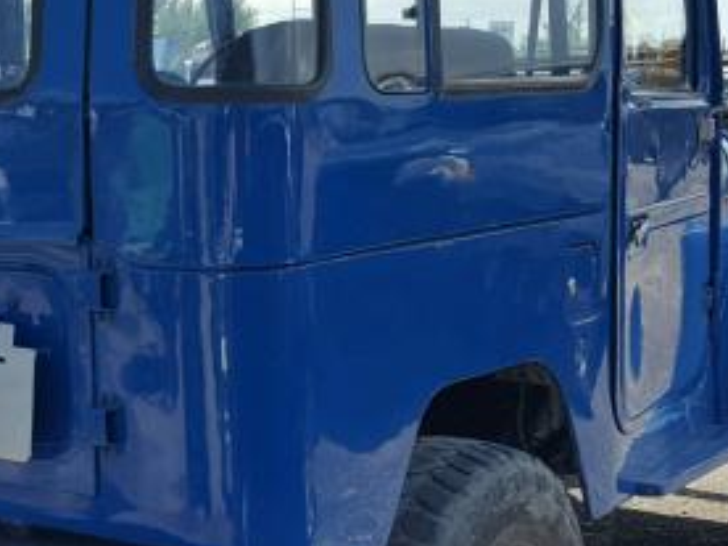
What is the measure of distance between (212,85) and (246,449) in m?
0.62

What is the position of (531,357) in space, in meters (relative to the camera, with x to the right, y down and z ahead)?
(0.36, 0.18, 3.49)

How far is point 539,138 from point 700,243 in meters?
1.25

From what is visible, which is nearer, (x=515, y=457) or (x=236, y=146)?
(x=236, y=146)

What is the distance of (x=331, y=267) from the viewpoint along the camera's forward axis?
279 cm

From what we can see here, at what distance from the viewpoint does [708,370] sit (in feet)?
15.6

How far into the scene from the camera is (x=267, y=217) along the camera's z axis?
2.67m

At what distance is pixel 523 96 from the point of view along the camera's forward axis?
3490mm

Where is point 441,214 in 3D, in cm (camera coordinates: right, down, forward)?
(15, -11, 314)

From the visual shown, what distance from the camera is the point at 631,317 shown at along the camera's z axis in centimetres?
407

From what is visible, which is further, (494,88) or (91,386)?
(494,88)

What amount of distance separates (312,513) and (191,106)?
2.38 ft

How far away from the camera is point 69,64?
282cm

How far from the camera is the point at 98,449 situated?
284cm

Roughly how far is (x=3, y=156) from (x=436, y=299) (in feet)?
2.85

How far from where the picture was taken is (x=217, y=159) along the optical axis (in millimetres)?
2663

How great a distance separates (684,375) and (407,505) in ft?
5.51

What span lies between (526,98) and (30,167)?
1166mm

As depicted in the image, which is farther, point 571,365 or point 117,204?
point 571,365

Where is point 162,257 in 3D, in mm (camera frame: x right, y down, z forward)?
(-343, -27, 2707)

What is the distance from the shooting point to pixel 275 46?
2.75 meters
